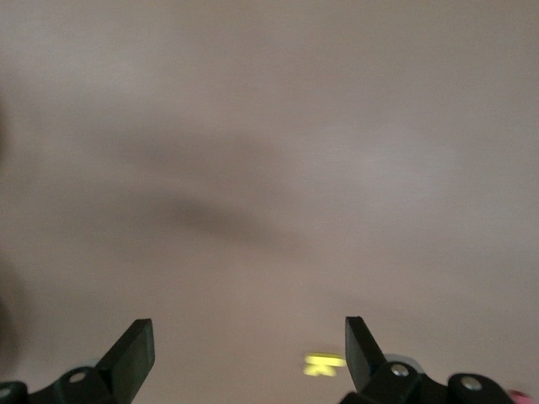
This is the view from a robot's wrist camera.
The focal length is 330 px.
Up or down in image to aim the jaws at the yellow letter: Down
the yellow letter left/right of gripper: Right
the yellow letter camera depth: 33 cm
